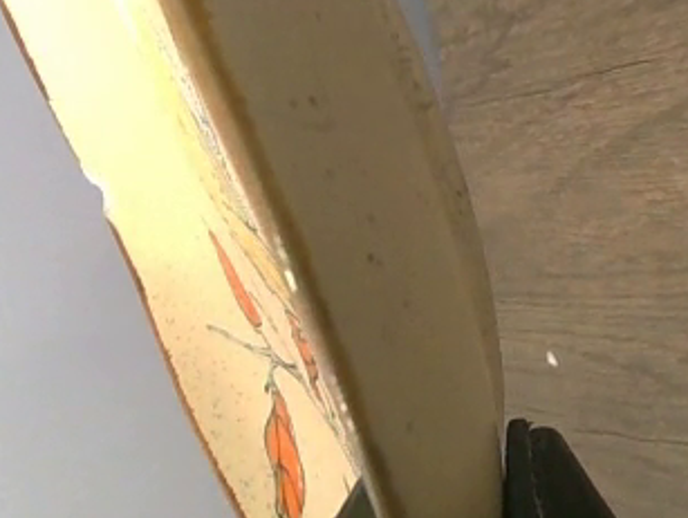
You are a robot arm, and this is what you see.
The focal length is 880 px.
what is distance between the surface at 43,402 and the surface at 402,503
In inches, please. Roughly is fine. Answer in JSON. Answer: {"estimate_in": 16}
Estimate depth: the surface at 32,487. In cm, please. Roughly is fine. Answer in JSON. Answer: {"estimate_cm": 44}
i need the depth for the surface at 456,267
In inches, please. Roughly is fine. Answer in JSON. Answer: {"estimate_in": 3}
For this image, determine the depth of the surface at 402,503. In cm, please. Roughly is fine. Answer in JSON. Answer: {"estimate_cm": 7}
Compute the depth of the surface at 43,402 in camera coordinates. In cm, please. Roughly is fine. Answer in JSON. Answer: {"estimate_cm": 44}
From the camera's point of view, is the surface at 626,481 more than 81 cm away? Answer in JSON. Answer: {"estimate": false}
